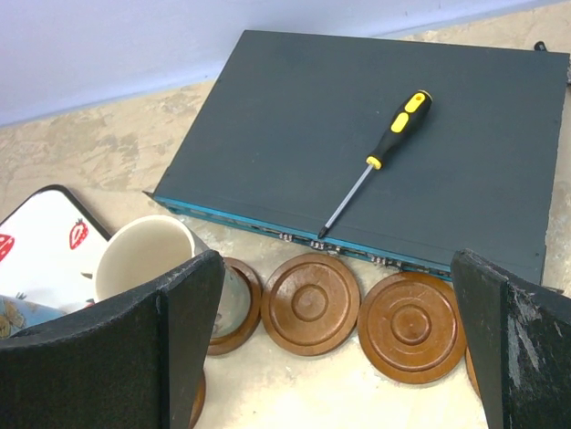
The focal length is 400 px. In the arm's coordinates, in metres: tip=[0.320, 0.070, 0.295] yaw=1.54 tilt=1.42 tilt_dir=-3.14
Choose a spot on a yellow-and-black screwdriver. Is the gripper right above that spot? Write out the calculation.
Yellow-and-black screwdriver: pixel (410, 114)
Where the gripper would land: (403, 367)
Offset right in the image ≈ 0.032 m
Offset up in the image ≈ 0.245 m
Image right, in the arm's axes = (cos(yaw), sin(yaw)) = (cos(1.54), sin(1.54)) = (0.031, 1.000)
Image up, in the arm's axes = (-sin(yaw), cos(yaw)) = (-1.000, 0.031)
Move = offset right * image right + offset up * image up = 0.032 * (0.031, 1.000) + 0.245 * (-1.000, 0.031) = (-0.244, 0.040) m
Goal = tip + move = (0.320, 0.070) + (-0.244, 0.040) = (0.076, 0.110) m
Distance to move = sqrt((-0.244)^2 + 0.040^2) = 0.247 m
Lined up (within 0.02 m)? 0.247 >= 0.02, so no
